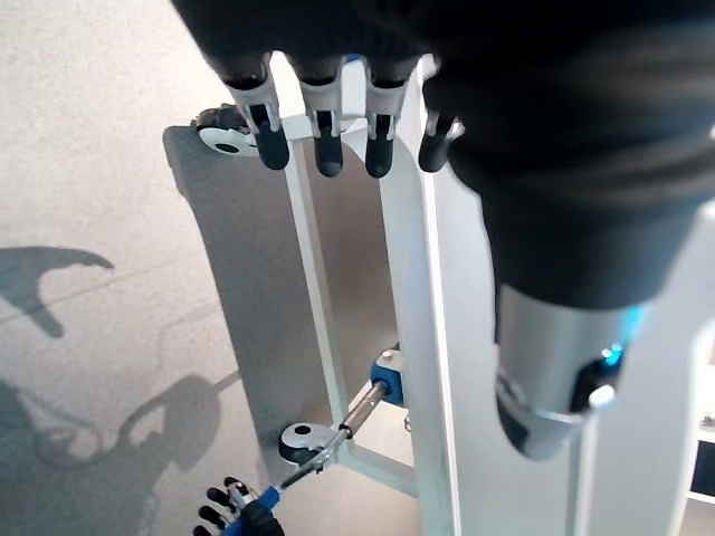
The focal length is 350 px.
The distance from the camera to the point at (493, 385) comes out to 31.7 centimeters.
The distance from the camera to the point at (513, 466) comes out to 32.9 centimeters.
The distance from the camera to the point at (363, 56) comes out to 7.6 centimeters.
The distance from the camera to the point at (652, 193) comes out to 5.4 centimeters.
The distance from the camera to the point at (604, 223) comes out to 5.8 centimeters.
